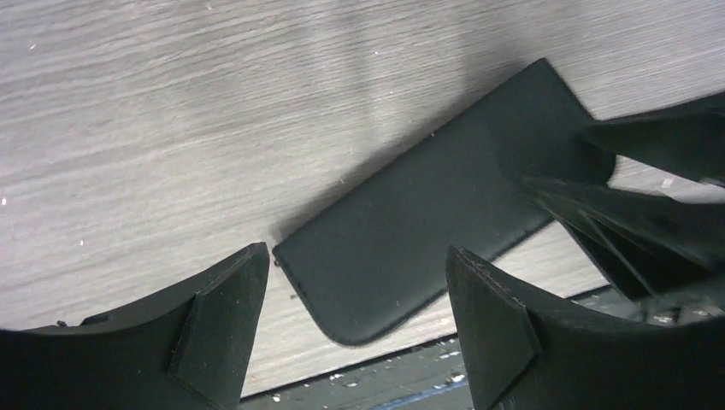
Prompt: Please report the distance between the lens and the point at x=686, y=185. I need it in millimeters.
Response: 323 millimeters.

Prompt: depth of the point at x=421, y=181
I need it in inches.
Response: 9.3 inches.

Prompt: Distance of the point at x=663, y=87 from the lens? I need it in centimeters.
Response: 27.7 centimeters.

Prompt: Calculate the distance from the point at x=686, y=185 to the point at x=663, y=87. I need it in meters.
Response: 0.104 meters.

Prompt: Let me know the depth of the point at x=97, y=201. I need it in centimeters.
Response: 22.9 centimeters.

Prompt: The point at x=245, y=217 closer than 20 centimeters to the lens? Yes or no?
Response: No.

